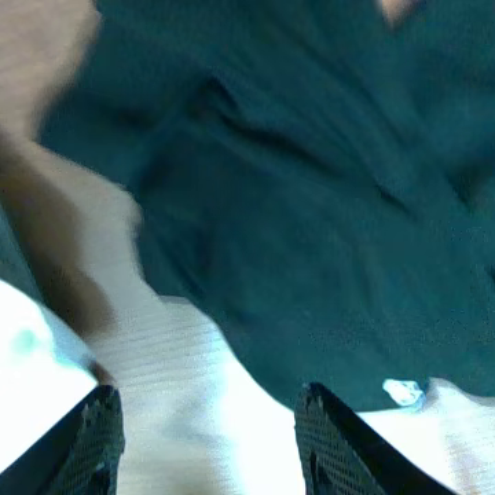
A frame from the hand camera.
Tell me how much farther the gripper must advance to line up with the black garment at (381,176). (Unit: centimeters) Approximately 19.6 cm
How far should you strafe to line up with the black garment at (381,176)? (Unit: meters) Right by 0.106 m
